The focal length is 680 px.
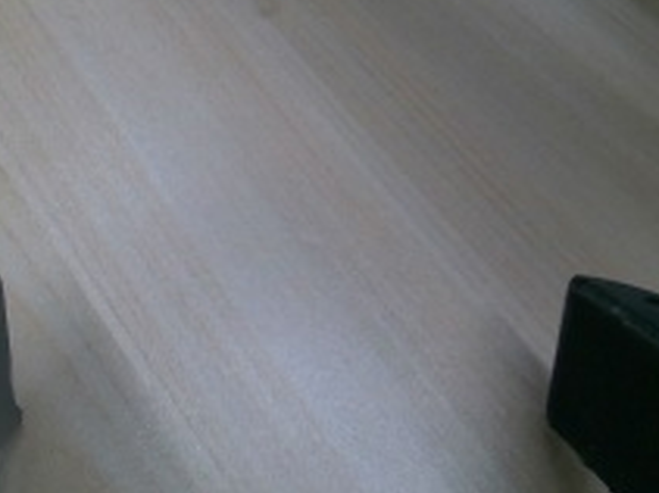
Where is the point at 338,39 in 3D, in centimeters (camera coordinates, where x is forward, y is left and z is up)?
(14.2, -0.1, 4.2)

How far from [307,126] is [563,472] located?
7.2 centimetres

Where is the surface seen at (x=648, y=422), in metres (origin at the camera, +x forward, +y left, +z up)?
(0.078, -0.034, -0.019)

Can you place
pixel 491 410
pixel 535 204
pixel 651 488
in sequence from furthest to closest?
pixel 535 204
pixel 491 410
pixel 651 488

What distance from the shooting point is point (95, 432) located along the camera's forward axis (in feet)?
0.312

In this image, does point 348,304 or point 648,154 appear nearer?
point 348,304

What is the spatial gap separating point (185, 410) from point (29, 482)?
25 mm

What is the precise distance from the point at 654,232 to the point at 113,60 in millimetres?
104

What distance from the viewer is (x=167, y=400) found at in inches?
3.90

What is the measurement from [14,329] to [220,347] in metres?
0.033

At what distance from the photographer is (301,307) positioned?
0.360 feet

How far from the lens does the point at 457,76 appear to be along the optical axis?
0.460ft

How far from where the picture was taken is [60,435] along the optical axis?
9.4cm

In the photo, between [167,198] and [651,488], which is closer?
[651,488]

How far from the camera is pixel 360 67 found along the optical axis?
139mm

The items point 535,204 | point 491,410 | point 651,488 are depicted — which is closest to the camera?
point 651,488

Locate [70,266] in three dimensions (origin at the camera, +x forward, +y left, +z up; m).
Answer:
(0.108, 0.043, -0.003)

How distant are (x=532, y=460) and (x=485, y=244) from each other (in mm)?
36

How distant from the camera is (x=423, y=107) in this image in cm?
13.5

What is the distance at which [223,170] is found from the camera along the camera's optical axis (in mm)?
122

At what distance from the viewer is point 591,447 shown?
8.7 centimetres

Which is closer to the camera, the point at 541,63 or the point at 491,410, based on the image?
the point at 491,410
